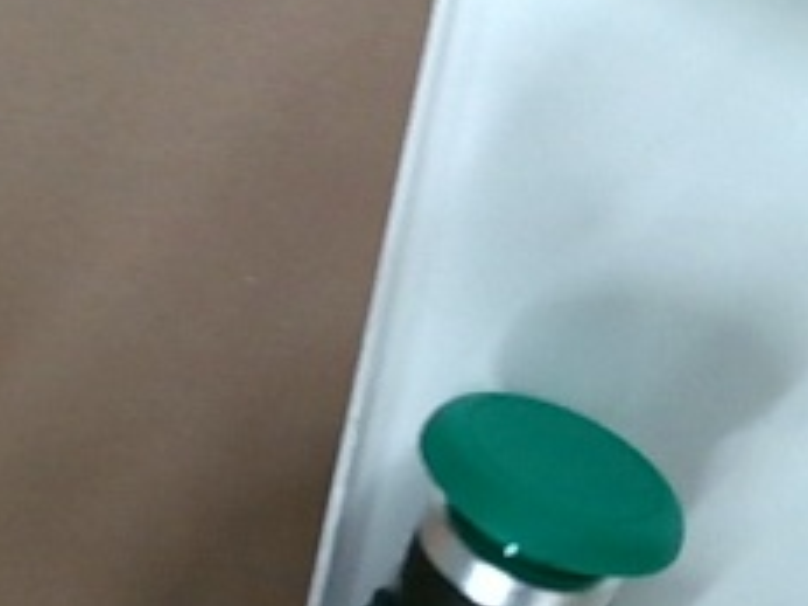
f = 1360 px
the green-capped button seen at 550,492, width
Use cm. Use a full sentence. A gripper closing on the green-capped button seen at 550,492 needs an opening of about 2.5 cm.
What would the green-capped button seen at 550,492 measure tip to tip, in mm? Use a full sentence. The physical length of the green-capped button seen at 550,492 comes to roughly 39 mm.
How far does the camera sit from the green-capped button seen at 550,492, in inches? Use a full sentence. Along the camera's viewing axis, the green-capped button seen at 550,492 is 7.5 in out.
